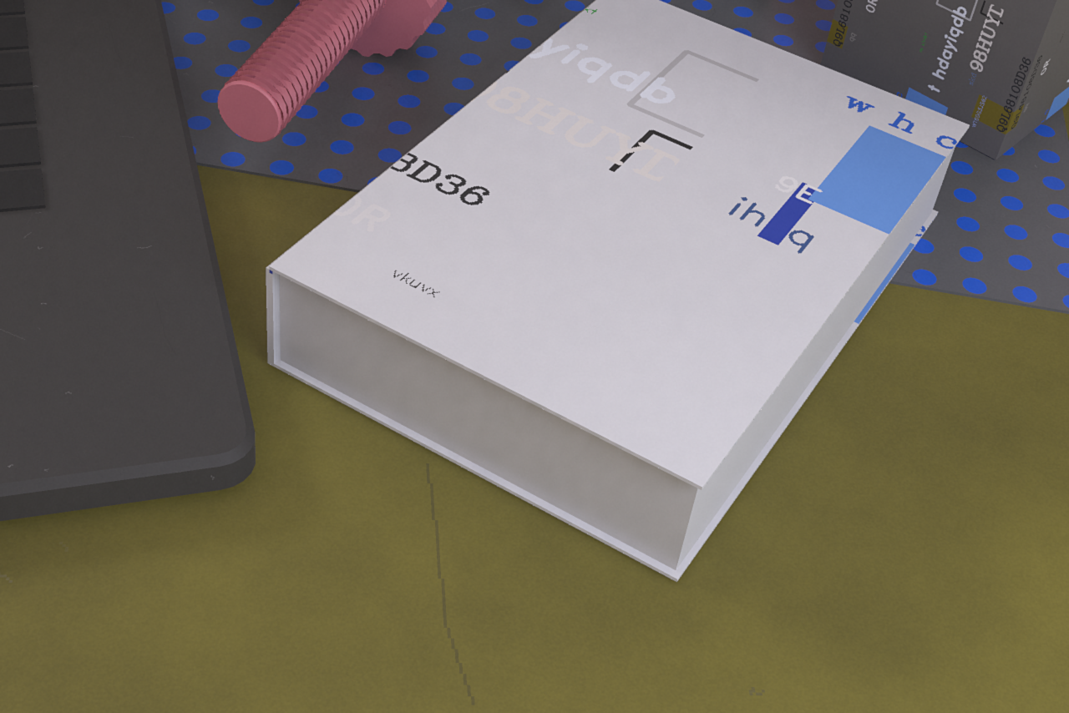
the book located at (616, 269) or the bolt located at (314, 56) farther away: The bolt.
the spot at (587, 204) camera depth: 398 millimetres.
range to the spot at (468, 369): 351 millimetres.
